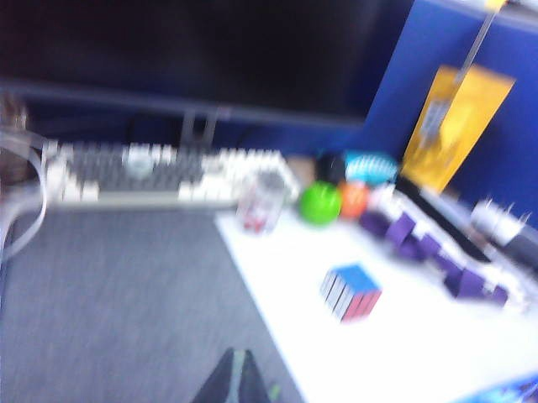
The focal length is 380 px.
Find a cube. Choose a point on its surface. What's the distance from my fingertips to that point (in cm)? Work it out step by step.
Where the fingertips would meet: pixel (238, 355), depth: about 9.5 cm
Cube: pixel (350, 293), depth: about 50.6 cm
Ahead = object depth - fingertip depth = 50.6 - 9.5 = 41.1 cm
Right of the fingertips: about 10.7 cm
Down from the fingertips: about 8.3 cm
Distance = sqrt(ahead^2 + right^2 + down^2) = sqrt(41.1^2 + 10.7^2 + 8.3^2) = 43.3 cm
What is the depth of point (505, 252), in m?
0.719
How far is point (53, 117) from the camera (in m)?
0.659
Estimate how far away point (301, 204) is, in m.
0.724
